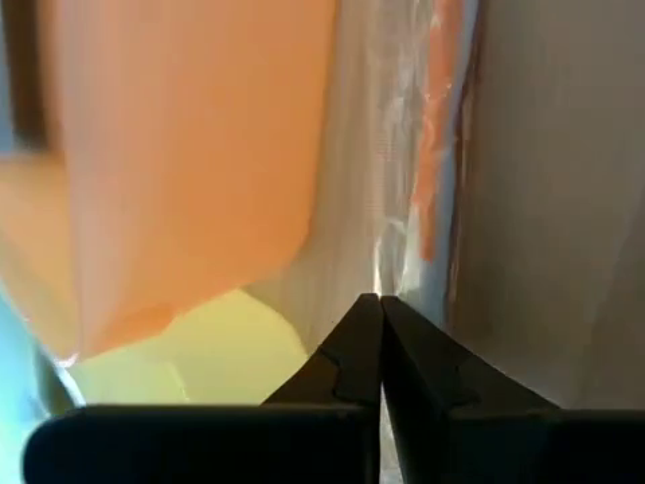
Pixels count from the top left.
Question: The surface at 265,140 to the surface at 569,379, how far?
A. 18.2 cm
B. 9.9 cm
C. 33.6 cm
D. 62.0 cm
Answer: B. 9.9 cm

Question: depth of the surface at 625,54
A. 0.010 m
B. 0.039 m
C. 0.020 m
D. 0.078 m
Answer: D. 0.078 m

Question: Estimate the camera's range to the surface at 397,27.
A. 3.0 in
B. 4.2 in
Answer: B. 4.2 in

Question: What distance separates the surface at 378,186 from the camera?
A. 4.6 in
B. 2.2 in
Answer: A. 4.6 in

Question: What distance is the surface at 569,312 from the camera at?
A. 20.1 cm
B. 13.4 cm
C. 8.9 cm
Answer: C. 8.9 cm

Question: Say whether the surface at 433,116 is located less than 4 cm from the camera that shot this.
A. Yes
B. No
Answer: B. No

